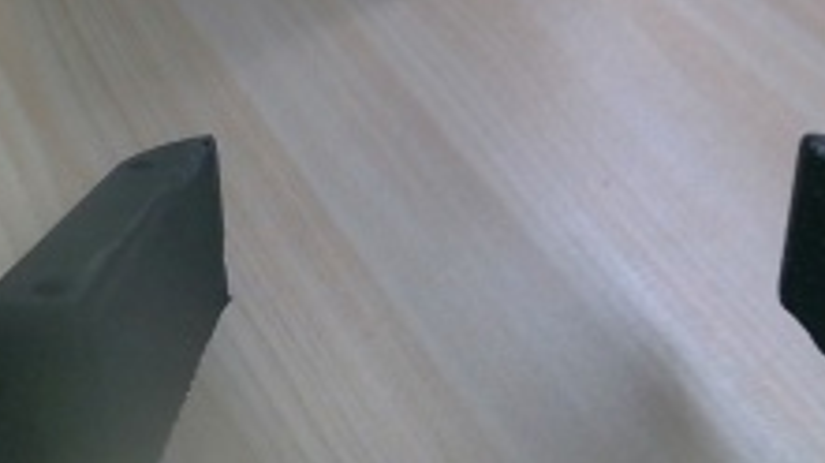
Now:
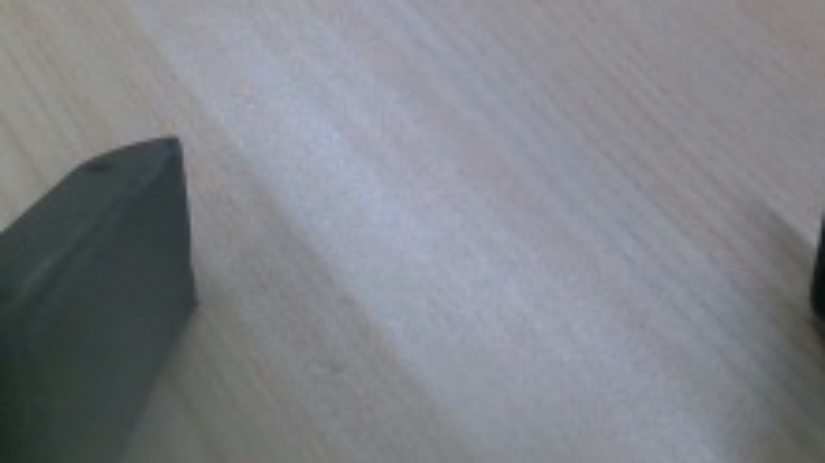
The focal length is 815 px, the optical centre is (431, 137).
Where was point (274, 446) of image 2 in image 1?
[327, 384]
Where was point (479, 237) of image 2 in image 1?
[471, 247]
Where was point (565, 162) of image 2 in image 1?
[537, 193]
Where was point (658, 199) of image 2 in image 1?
[602, 223]
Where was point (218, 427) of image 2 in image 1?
[291, 371]
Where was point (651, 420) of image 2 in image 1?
[581, 378]
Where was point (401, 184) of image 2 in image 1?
[418, 207]
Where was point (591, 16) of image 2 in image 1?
[566, 79]
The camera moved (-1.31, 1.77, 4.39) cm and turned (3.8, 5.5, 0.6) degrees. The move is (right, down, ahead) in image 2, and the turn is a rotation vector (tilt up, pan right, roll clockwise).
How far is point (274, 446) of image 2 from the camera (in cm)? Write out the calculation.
Same point in image 1: (327, 384)
Lens distortion: small
With the camera's turn undone = (327, 384) rotated by (-3.8, -5.5, -0.6) degrees = (246, 451)
Disparity in x = 246 − 274 = -28 px
Pixels from centre = 246 − 431 = -185 px
Depth = (focal length × move right − pixels from centre × move ahead) ÷ disparity = (815 × (-1.31) − (-185) × 4.39) ÷ (-28) = (-1067.65 − (-812.15)) ÷ (-28) = -255.5 ÷ (-28) = 9.1 cm
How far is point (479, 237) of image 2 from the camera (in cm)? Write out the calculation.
Same point in image 1: (471, 247)
Lens distortion: small
With the camera's turn undone = (471, 247) rotated by (-3.8, -5.5, -0.6) degrees = (394, 303)
Disparity in x = 394 − 479 = -85 px
Pixels from centre = 394 − 431 = -37 px
Depth = (focal length × move right − pixels from centre × move ahead) ÷ disparity = (815 × (-1.31) − (-37) × 4.39) ÷ (-85) = (-1067.65 − (-162.43)) ÷ (-85) = -905.22 ÷ (-85) = 10.6 cm
